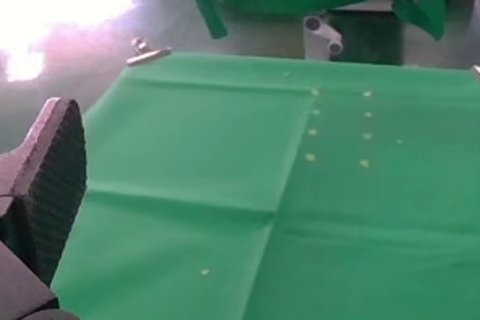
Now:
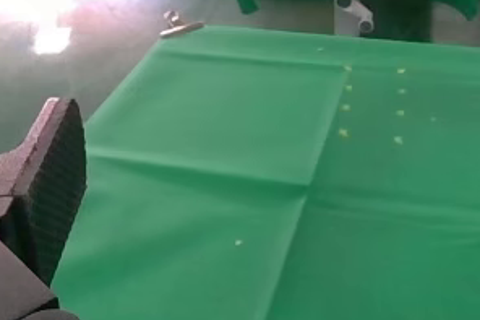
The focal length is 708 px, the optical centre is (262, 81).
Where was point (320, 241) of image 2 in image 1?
[287, 267]
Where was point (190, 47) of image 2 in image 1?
[157, 74]
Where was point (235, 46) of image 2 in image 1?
[203, 72]
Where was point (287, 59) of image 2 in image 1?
[255, 84]
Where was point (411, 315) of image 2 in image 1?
out of view
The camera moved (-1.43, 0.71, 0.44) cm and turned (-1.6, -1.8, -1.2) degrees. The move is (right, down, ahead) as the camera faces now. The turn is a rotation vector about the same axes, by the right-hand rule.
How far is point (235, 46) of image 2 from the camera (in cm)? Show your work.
In image 1: (203, 72)
Lens distortion: small
Without the rotation = (203, 72) rotated by (1.6, 1.8, 1.2) degrees = (226, 51)
Disparity in x = 226 - 235 = -9 px, too small to triangulate
Estimated depth: about 103.7 cm
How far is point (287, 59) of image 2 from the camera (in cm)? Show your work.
In image 1: (255, 84)
Lens distortion: small
Without the rotation = (255, 84) rotated by (1.6, 1.8, 1.2) degrees = (277, 64)
Disparity in x = 277 - 287 = -10 px
Pixels from centre = 277 - 262 = 15 px
Depth = (focal length * move right - pixels from centre * move ahead) / disparity = (708 * (-1.43) - 15 * 0.44) / (-10) = (-1012.44 - 6.6) / (-10) = -1019.04 / (-10) = 101.9 cm
